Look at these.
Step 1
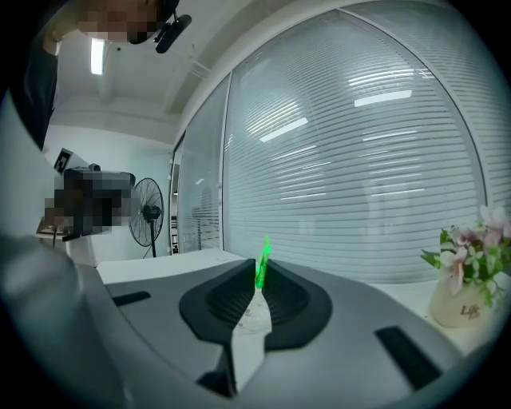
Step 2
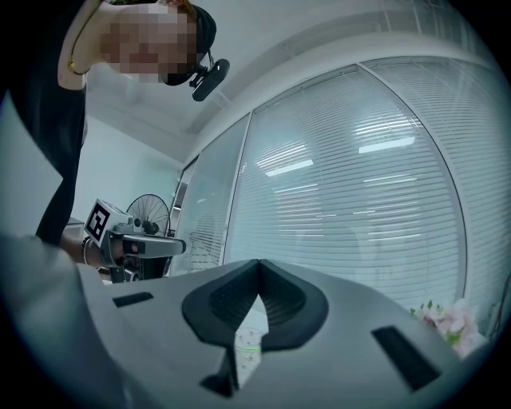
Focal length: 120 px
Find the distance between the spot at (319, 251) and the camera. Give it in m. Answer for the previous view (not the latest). 0.358 m
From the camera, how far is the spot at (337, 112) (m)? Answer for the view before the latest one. 0.314 m
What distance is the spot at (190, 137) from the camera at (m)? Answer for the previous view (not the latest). 1.204 m
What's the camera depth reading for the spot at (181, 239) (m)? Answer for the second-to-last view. 1.223 m
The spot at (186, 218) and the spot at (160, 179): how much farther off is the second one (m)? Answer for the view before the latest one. 0.634 m
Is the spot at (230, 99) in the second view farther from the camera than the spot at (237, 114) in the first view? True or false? True
